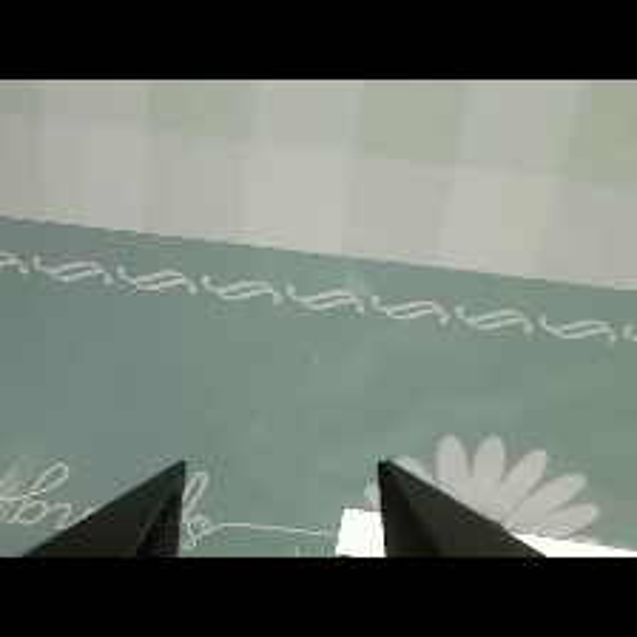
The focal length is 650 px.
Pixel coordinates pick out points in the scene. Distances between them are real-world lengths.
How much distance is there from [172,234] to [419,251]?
0.328 ft

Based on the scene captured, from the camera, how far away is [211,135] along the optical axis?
9.83 inches

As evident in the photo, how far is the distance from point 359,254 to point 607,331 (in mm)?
107

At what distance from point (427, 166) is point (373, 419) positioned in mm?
109

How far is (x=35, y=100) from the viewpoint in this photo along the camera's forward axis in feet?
0.816

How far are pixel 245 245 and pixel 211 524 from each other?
0.135 meters

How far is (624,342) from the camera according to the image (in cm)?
26.9

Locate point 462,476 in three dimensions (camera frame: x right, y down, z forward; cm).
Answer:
(8.4, 5.5, 29.5)

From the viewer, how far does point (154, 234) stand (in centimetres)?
26.5

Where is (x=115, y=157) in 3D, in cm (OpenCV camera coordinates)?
(-6.3, -7.7, 25.5)

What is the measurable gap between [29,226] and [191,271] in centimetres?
6.8

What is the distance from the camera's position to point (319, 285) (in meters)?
0.268

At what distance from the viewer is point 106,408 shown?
29.4 centimetres

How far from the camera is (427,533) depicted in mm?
153

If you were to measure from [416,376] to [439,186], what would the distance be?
0.261 feet

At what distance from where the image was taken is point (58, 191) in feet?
0.857

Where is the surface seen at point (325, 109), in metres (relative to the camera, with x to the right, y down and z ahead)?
(0.018, -0.092, 0.244)

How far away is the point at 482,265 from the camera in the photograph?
262 millimetres
